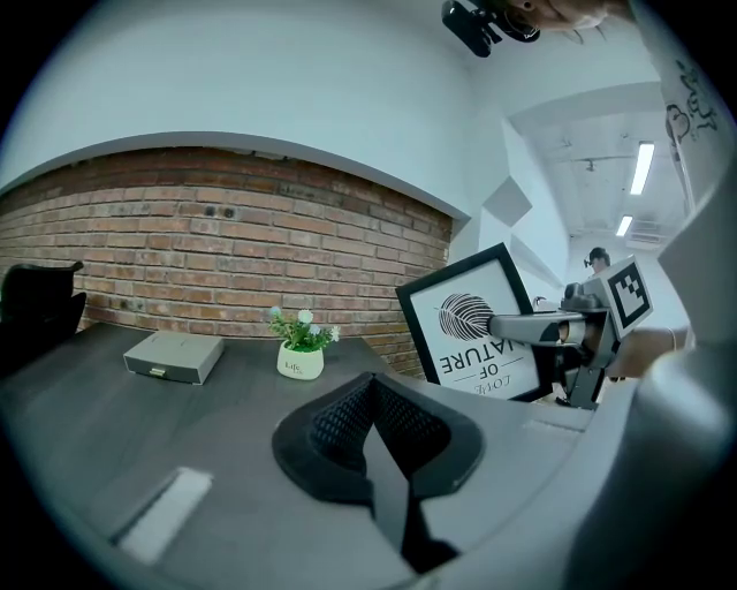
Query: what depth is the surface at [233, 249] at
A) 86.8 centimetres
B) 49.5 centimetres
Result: B
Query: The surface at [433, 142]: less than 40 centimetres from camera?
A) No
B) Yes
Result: A
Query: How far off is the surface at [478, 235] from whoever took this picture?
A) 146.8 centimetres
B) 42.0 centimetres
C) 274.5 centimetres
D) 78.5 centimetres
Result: D
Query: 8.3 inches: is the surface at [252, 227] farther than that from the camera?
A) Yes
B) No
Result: A
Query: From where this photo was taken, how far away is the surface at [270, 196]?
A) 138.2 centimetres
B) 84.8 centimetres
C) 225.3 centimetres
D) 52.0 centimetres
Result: D
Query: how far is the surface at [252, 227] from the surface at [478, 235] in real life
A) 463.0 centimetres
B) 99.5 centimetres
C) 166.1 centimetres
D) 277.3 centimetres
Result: B
